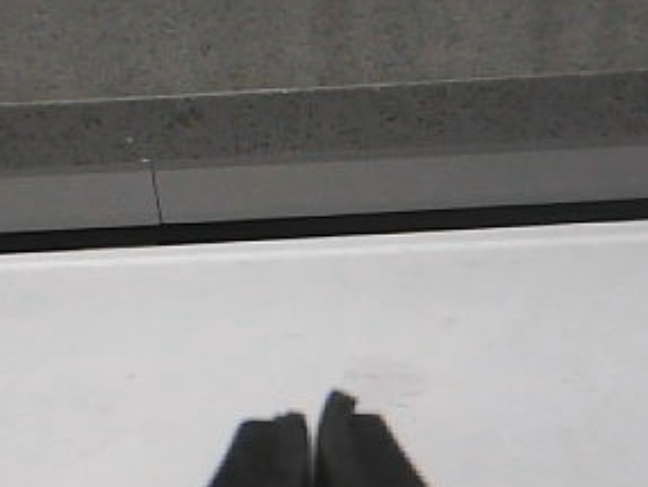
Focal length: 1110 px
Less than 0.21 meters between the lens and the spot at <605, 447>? no
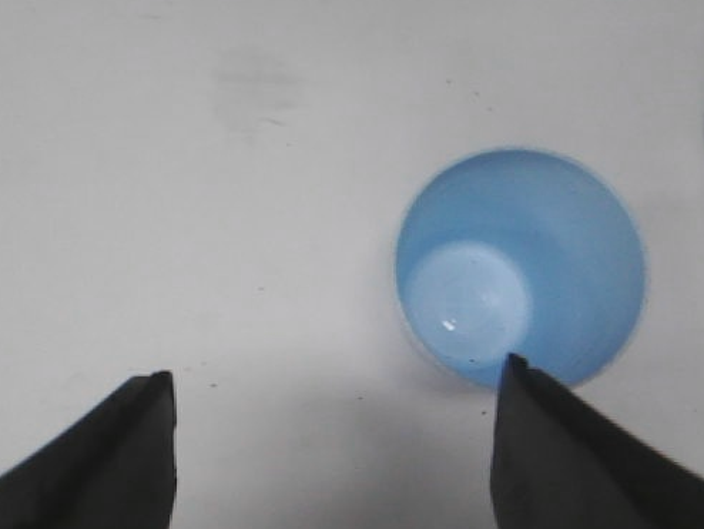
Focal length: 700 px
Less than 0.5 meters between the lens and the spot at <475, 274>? yes
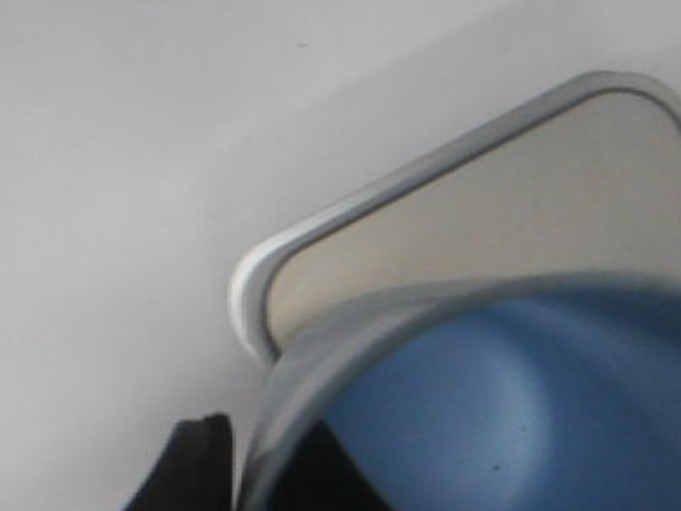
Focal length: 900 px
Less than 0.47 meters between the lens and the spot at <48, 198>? yes
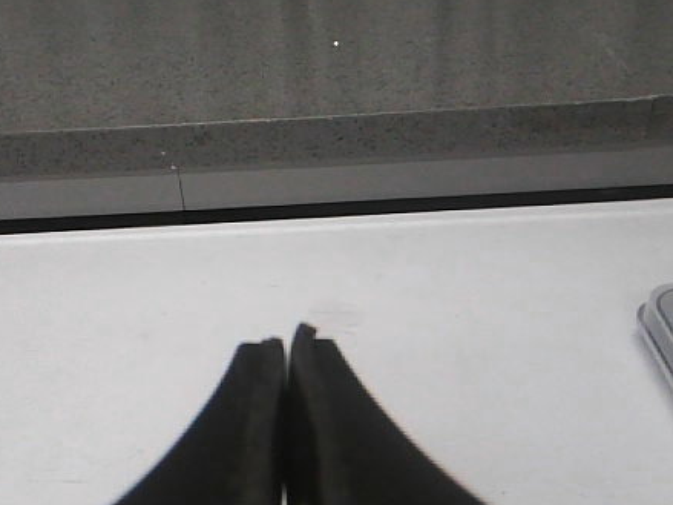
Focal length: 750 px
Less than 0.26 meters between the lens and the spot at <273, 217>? no
